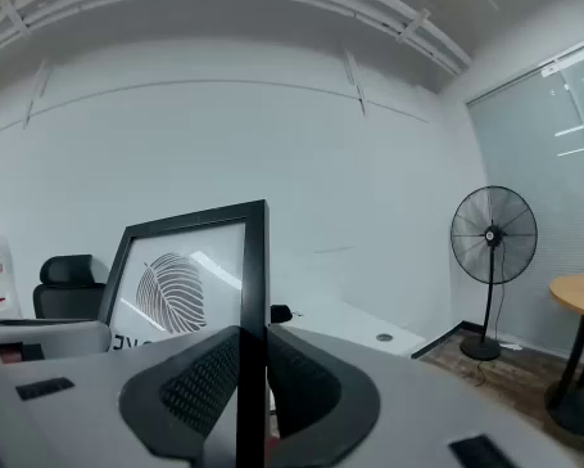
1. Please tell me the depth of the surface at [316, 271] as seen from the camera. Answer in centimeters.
116.8
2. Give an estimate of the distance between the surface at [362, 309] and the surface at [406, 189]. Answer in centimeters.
102.9
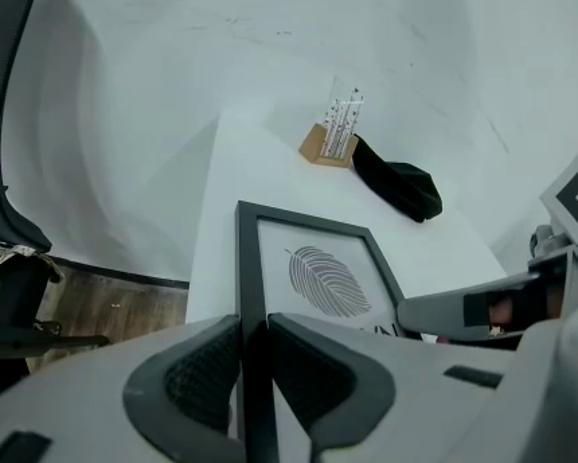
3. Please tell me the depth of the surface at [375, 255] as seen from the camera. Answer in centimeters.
19.8
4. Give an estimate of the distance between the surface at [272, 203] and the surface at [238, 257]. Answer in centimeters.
9.1
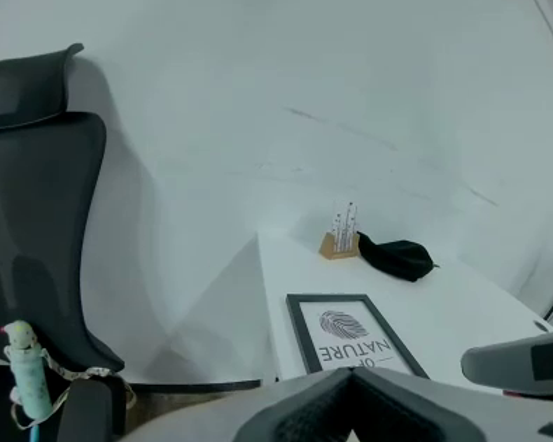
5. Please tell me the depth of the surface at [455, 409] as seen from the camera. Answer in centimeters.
3.5
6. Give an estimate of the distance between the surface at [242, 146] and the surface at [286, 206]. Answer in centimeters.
18.4
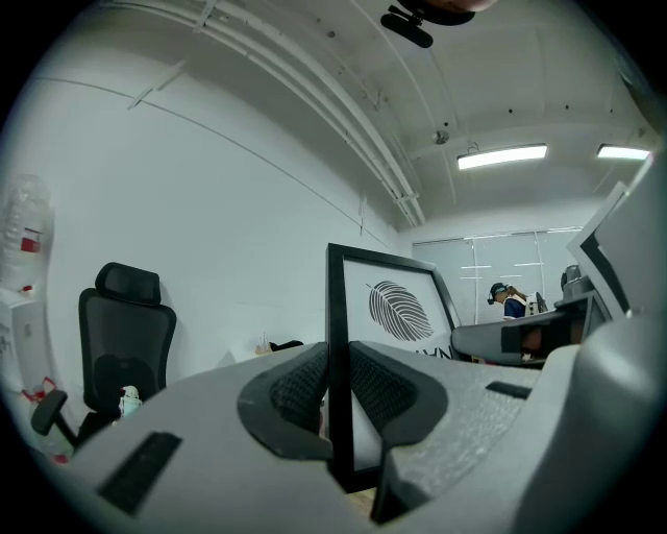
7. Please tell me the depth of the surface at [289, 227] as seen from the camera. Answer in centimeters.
126.4
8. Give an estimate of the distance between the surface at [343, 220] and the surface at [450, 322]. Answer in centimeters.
176.1
